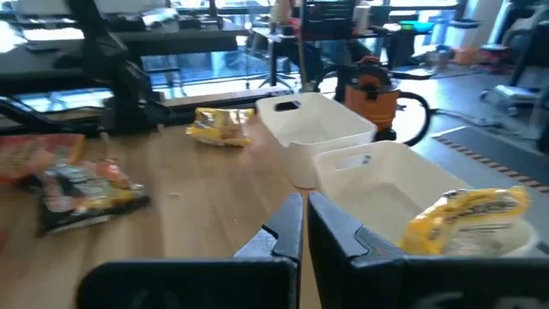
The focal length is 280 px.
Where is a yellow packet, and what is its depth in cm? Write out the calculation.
Pixel: (218, 127)
Opposite edges: (189, 126), (244, 127)
Span in pixels = √((244 − 189)² + (127 − 126)²) = 55 px
Actual span ≈ 10.4 cm
Distance = focal length × actual span ÷ span in pixels = 280 × 10.4 ÷ 55 = 52.9 cm
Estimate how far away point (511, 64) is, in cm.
413.2
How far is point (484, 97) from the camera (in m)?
3.32
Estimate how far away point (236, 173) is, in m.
0.46
